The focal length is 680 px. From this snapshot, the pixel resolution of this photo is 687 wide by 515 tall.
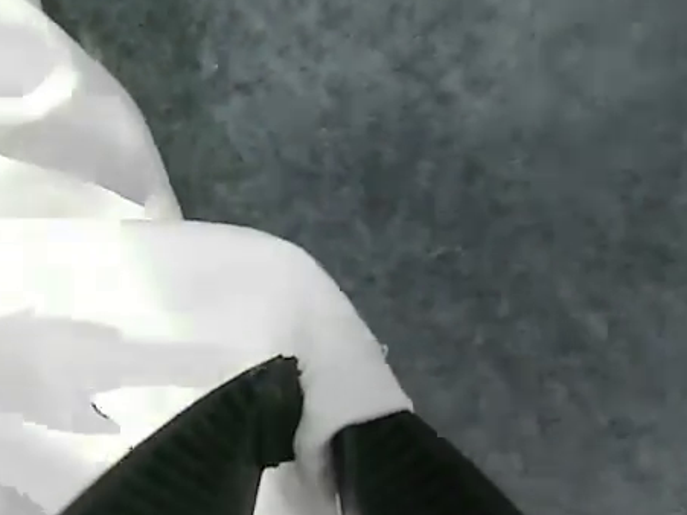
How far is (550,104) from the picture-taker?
0.23 m

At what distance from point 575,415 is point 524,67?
129 millimetres

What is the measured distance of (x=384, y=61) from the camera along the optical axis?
0.22 m

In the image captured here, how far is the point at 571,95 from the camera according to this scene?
22.8 centimetres

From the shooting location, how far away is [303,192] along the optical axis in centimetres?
22.9

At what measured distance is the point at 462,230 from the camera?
23.6 centimetres

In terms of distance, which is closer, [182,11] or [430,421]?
[182,11]

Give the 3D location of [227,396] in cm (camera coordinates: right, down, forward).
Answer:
(-2.0, 2.4, 11.7)

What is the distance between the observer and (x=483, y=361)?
0.816ft

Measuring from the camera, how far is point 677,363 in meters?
0.26

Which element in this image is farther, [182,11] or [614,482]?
[614,482]

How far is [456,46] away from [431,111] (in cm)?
2.2

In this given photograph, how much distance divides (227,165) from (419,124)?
6.4 centimetres

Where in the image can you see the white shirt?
(22, 313)

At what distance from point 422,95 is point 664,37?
0.08 metres

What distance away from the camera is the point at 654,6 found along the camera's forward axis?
0.22 m

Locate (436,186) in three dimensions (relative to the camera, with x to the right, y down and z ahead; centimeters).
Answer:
(3.1, -2.4, 23.2)

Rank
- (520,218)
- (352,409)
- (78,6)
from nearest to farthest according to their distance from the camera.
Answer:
(352,409) → (78,6) → (520,218)
